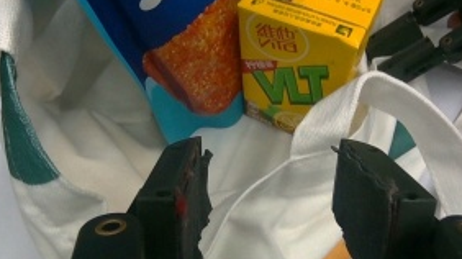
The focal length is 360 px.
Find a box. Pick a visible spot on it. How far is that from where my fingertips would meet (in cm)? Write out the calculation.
Where the fingertips would meet: pixel (270, 176), depth ≈ 11.2 cm
Box: pixel (308, 10), depth ≈ 16.9 cm
Ahead = object depth − fingertip depth = 16.9 − 11.2 = 5.7 cm
Right of the fingertips ≈ 2.4 cm
Down from the fingertips ≈ -7.6 cm
Distance = √(ahead² + right² + down²) = √(5.7² + 2.4² + (-7.6)²) = 9.8 cm
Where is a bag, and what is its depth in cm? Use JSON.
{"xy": [84, 143], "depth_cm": 19.5}
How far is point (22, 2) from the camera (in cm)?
12.2
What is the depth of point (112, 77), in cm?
24.8
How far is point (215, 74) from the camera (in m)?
0.212
